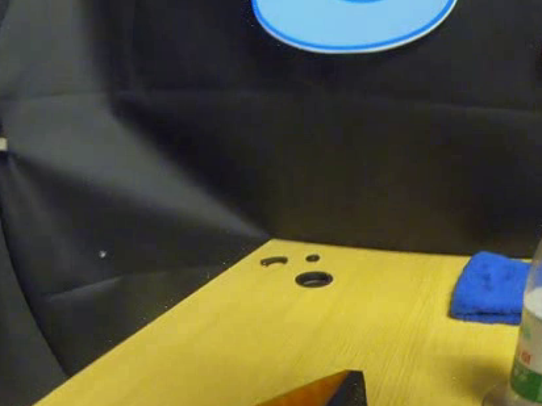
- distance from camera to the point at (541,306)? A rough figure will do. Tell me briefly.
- Looks like 23 cm.
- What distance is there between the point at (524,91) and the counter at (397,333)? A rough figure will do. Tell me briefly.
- Approximately 37 cm.
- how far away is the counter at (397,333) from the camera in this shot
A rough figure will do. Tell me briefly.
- 45 cm or so.
